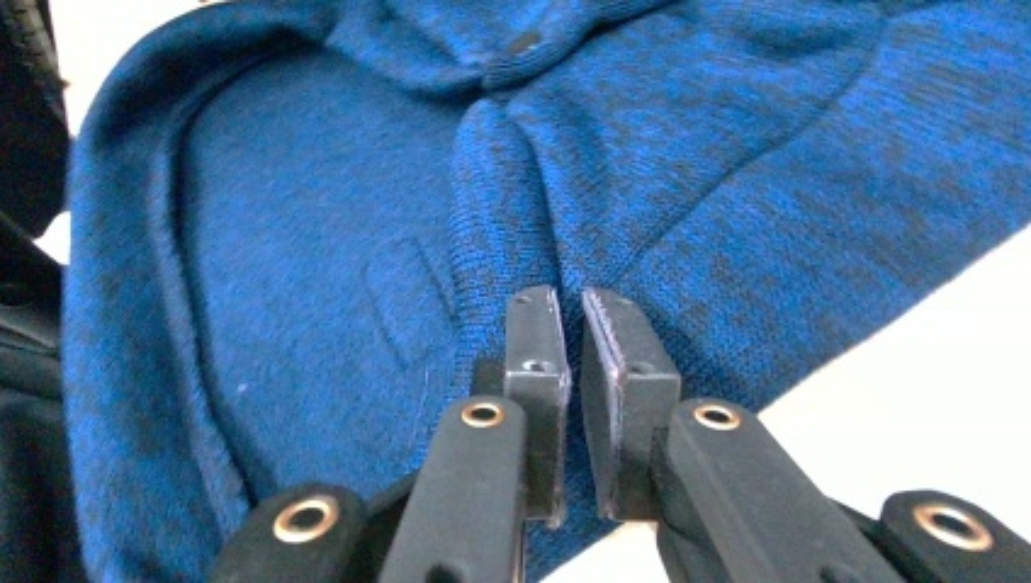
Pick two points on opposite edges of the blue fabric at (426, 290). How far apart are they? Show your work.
Actual size ~ 20.5 cm
Edges: (66, 290), (930, 290)
Size in the image = 930 - 66 = 864 px
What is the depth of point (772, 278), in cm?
9.5
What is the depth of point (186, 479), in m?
0.118
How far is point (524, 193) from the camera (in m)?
0.115
